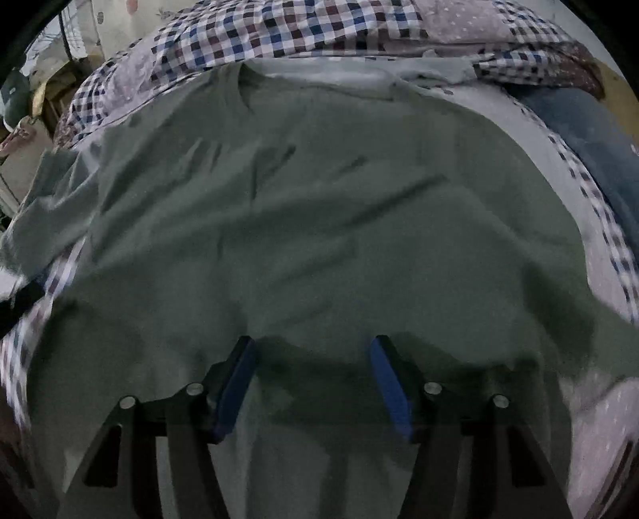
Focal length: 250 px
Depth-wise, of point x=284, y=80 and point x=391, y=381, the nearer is point x=391, y=381.
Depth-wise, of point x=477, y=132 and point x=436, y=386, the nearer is point x=436, y=386.
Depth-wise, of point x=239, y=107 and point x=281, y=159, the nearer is point x=281, y=159.
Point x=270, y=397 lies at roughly 11.0 centimeters from the camera.
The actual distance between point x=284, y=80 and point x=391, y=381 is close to 29.7 centimeters.
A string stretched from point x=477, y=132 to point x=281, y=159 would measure 19.4 centimeters.
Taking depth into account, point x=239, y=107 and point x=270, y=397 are 25.1 centimeters apart.
